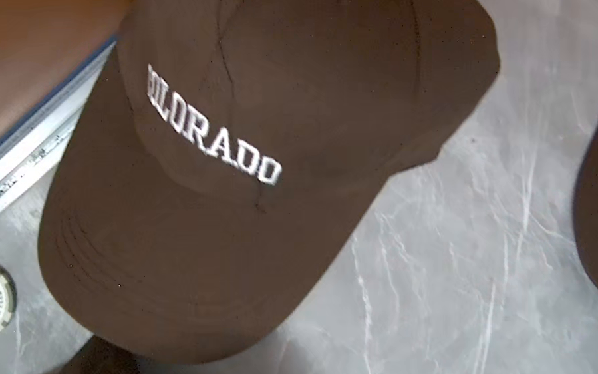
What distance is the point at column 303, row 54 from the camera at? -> 6.5 inches.
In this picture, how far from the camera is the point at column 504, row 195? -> 9.6 inches.
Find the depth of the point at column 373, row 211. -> 9.7 inches.
